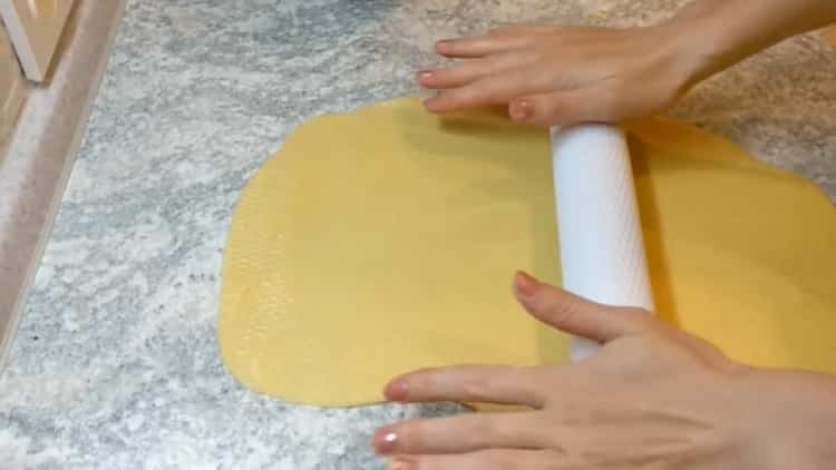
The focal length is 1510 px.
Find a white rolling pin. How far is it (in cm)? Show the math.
Location: (599, 222)
Endpoints: (587, 126), (596, 349)
Span in pixels = sqrt((596 - 587)**2 + (349 - 126)**2) = 223 px
Actual span ~ 13.0 cm
Distance from the camera = focal length * actual span / span in pixels = 1510 * 13.0 / 223 = 88.0 cm
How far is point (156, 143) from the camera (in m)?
1.01
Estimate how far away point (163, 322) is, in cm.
91.3
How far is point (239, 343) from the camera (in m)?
0.89
